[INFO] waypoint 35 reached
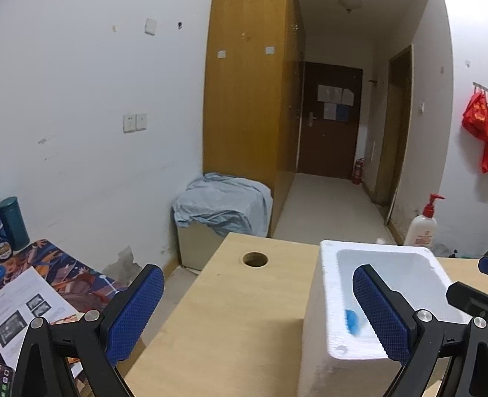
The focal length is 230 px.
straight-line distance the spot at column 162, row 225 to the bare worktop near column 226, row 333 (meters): 1.16
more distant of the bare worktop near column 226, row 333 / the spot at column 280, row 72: spot at column 280, row 72
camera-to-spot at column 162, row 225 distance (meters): 1.38
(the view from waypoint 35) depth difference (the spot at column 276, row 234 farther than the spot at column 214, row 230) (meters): 0.74
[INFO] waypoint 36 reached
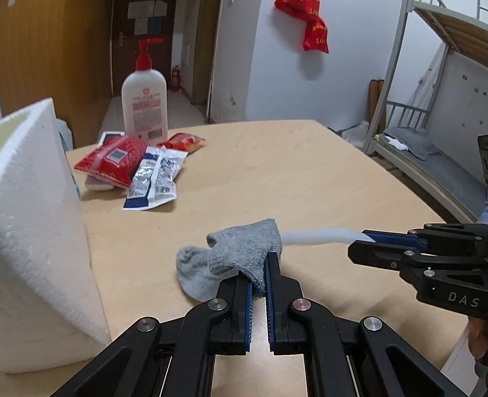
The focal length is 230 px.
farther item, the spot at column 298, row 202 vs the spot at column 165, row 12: spot at column 165, row 12
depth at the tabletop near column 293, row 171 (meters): 0.38
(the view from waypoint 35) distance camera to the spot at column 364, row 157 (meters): 3.53
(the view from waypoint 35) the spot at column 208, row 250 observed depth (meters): 1.43
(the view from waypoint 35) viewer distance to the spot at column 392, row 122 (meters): 2.36
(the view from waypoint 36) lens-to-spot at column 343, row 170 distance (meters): 0.41
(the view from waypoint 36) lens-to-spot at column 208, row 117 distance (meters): 2.38
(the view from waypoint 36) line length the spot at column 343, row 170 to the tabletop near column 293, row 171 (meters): 0.11
